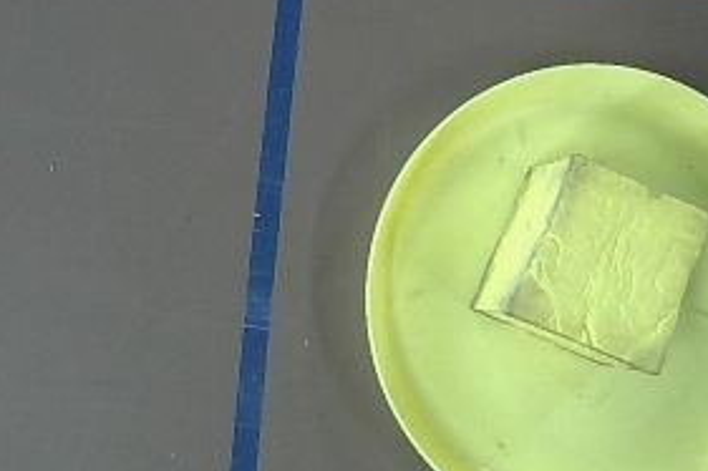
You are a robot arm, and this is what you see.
If you wanted to hide one of these under the other, which would go underneath, the yellow cube at pixel (598, 253) or the yellow plate at pixel (570, 447)?
the yellow cube

To describe the yellow cube at pixel (598, 253) compared to the yellow plate at pixel (570, 447) in real life, which word is inaccurate, bigger or smaller?
bigger

On a centred gripper, which side is a bumper pad against the yellow cube at pixel (598, 253) least needed, right or left?
left

